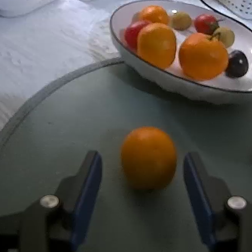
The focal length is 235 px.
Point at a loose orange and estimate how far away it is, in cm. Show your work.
Pixel: (149, 157)
Opposite edges: (148, 126), (148, 189)
Apparent size = 189 - 126 = 63 px
Physical size: about 3.4 cm
Depth = focal length * physical size / apparent size = 235 * 3.4 / 63 = 12.7 cm
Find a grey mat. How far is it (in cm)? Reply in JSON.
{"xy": [74, 128], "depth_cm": 15.3}
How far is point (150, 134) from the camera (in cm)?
12.3
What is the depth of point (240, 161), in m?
0.157
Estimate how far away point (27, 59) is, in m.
0.195
